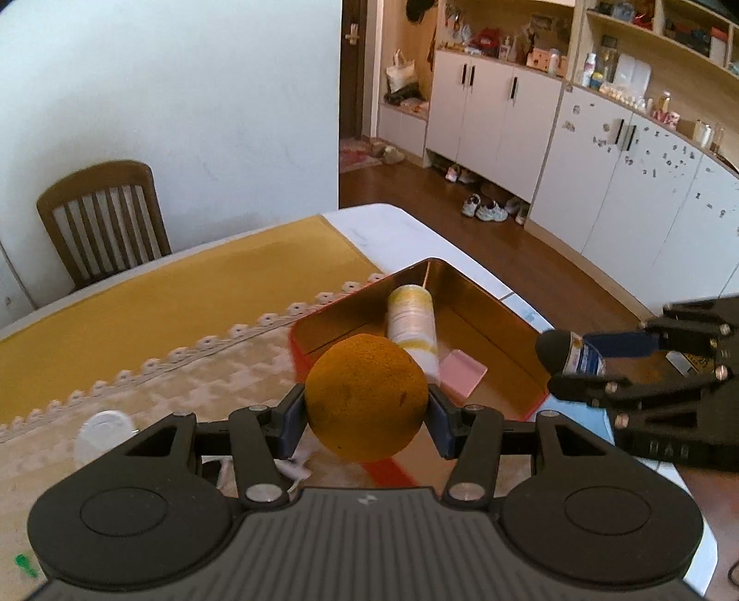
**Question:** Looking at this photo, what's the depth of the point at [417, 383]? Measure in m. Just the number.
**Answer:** 0.126

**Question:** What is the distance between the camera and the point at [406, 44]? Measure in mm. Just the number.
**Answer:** 2268

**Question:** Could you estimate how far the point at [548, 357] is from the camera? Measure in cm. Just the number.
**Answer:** 18.8

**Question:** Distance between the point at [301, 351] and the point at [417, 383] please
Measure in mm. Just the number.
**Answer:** 152

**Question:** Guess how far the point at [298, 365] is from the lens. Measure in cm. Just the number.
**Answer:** 28.3

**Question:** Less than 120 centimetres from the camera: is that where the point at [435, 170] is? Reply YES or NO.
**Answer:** NO

